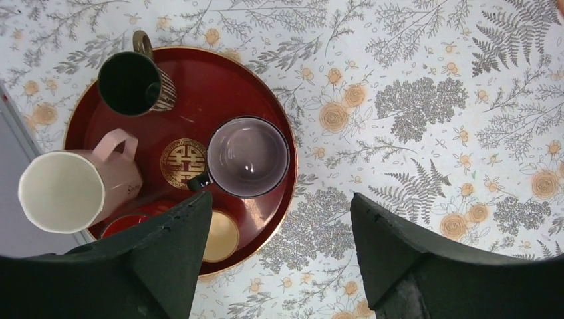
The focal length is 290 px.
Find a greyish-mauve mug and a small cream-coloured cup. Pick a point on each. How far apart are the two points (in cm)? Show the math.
Greyish-mauve mug: pixel (247, 157), depth ≈ 38.6 cm
Small cream-coloured cup: pixel (222, 242), depth ≈ 34.5 cm
Offset across the image ≈ 10.7 cm
Depth offset = 38.6 - 34.5 = 4.1 cm
Distance = √(offset across the image² + depth offset²) = √(10.7² + 4.1²) = 11.5 cm
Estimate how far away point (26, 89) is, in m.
0.381
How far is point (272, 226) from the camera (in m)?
0.385
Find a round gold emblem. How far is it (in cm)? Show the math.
Position in the image: (183, 157)
Edge pixels: (166, 179), (199, 143)
Size in the image = √((199 - 166)² + (179 - 143)²) = 49 px
Real size ≈ 6.8 cm
Distance from the camera = focal length × real size / size in the image = 290 × 6.8 / 49 = 40.2 cm
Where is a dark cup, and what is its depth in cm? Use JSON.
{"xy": [136, 86], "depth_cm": 34.4}
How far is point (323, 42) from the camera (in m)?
0.388
